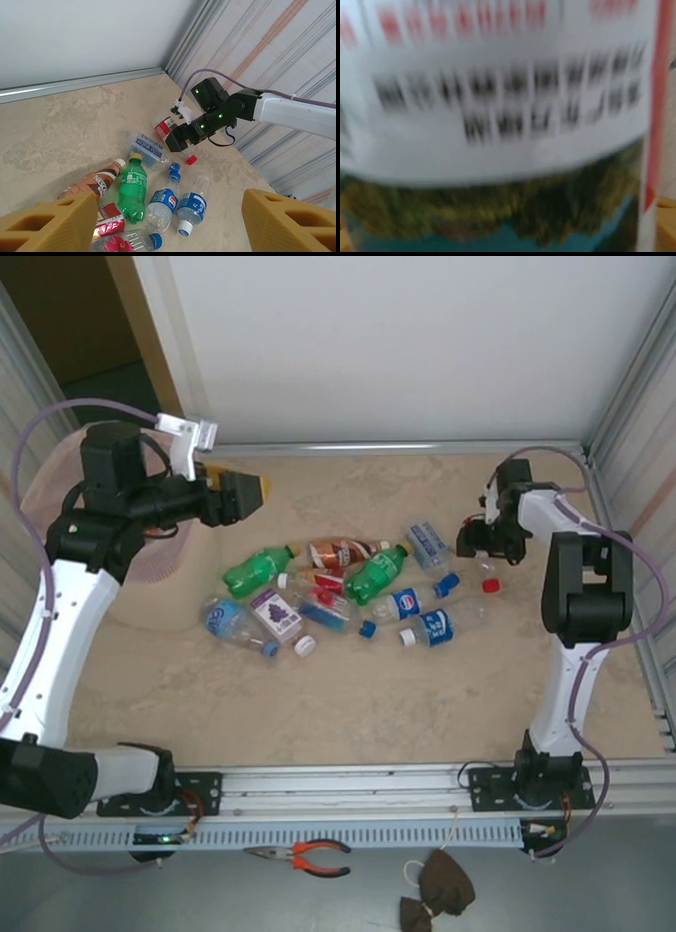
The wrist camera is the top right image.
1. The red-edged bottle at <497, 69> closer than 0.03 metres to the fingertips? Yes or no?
No
